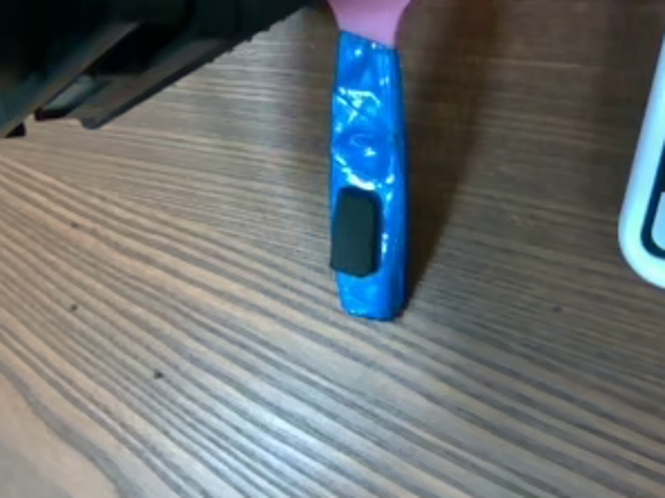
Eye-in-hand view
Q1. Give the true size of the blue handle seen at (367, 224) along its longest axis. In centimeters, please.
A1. 7.7 centimeters.

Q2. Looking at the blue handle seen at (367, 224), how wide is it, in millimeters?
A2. 21 millimeters.

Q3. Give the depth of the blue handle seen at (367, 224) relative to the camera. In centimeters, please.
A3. 20.4 centimeters.

